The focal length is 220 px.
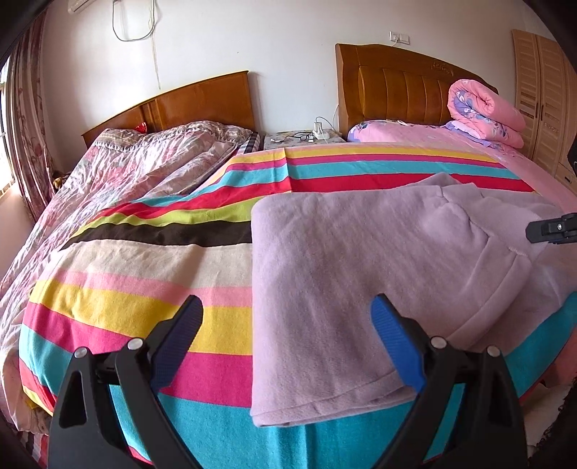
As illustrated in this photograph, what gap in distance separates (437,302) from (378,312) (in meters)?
0.064

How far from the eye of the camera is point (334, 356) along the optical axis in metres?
0.105

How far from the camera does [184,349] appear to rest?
83 mm

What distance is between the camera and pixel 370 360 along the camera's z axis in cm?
10.0

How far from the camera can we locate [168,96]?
1.149 metres

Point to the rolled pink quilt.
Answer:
(483,112)

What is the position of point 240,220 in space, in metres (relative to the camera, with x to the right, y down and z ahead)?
(-0.062, -0.022, 0.288)

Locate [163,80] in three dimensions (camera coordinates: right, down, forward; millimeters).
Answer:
(-873, -1105, 1097)

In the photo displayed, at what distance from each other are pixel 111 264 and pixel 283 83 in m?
1.503

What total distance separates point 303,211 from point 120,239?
0.252 meters

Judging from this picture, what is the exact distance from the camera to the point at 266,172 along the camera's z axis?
39.8 centimetres

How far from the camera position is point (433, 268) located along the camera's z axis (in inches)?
5.81

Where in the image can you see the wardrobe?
(541, 97)

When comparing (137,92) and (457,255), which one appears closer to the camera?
(457,255)

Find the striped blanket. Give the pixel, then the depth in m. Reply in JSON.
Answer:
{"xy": [144, 288], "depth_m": 0.189}

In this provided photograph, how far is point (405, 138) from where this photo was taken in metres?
0.905

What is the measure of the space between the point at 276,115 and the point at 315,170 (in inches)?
49.23

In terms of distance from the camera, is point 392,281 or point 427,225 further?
point 427,225

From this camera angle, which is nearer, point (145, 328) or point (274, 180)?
point (145, 328)

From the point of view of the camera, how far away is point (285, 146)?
119.1cm
